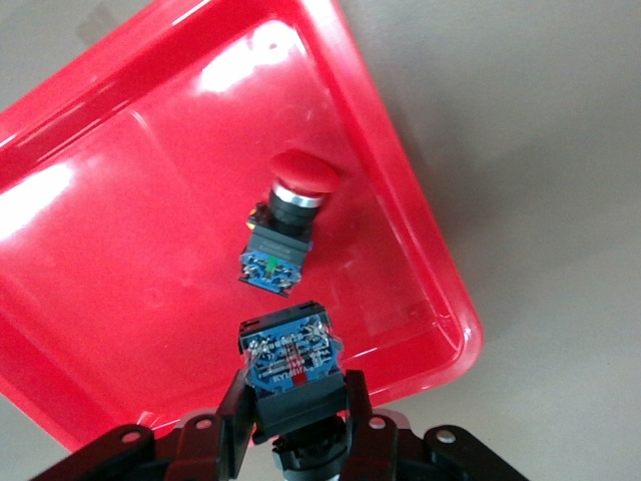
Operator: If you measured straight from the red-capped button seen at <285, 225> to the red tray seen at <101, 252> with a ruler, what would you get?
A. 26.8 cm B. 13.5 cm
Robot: B. 13.5 cm
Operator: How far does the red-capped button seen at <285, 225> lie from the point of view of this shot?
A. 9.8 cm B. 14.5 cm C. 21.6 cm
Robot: C. 21.6 cm
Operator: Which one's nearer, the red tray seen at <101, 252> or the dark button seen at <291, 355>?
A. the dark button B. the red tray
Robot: A. the dark button
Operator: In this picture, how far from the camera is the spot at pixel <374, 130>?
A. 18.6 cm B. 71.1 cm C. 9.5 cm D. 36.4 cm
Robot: A. 18.6 cm
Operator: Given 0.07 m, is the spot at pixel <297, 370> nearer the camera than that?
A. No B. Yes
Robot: A. No
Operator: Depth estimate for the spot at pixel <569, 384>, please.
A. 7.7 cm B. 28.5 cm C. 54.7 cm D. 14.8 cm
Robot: B. 28.5 cm
